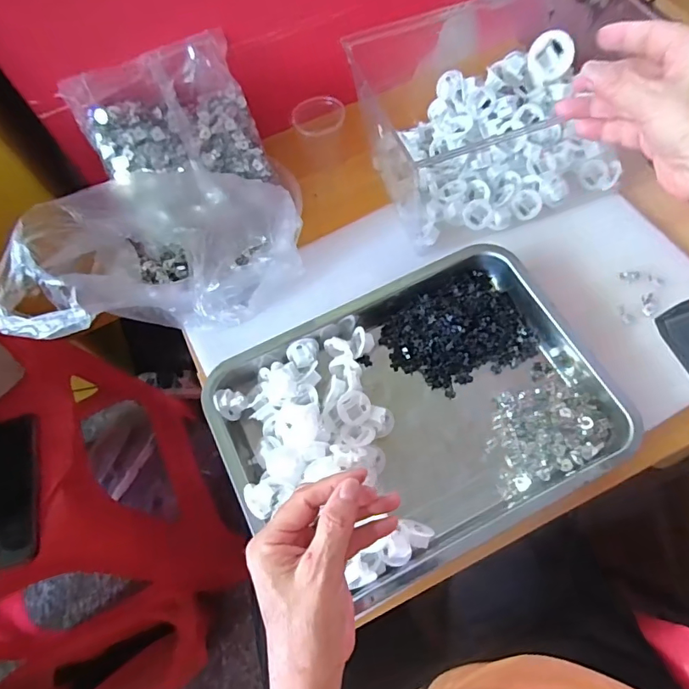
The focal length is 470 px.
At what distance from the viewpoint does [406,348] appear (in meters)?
0.512

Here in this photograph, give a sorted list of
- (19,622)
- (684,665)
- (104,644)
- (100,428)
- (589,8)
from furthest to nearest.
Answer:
(100,428)
(104,644)
(19,622)
(589,8)
(684,665)

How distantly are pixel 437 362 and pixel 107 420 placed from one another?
1.116 m

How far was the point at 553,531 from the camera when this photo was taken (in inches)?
18.66

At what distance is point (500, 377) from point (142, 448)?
43.31 inches

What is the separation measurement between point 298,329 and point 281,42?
16.26 inches

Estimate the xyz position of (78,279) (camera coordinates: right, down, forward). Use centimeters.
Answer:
(-24.4, -5.7, 45.6)

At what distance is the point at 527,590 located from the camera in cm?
45.8

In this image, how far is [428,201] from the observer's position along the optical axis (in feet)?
1.969

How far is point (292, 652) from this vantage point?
27.2 cm

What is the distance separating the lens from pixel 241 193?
561 millimetres

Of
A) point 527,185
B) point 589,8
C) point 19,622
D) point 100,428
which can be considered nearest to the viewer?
point 527,185

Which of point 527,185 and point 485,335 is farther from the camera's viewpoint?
point 527,185

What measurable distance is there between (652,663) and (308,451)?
0.376 m

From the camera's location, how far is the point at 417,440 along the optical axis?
19.07 inches

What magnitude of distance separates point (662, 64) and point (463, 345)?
27.7cm

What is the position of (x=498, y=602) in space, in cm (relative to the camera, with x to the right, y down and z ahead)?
(16.2, 27.0, 46.4)

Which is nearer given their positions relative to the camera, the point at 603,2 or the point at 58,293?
the point at 58,293

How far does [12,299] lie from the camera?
0.472 m

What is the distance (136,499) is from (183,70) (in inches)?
38.42

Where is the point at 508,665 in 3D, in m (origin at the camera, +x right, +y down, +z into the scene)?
(0.144, 0.281, 0.383)

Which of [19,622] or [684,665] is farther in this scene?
[19,622]

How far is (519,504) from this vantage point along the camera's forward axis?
0.433 metres
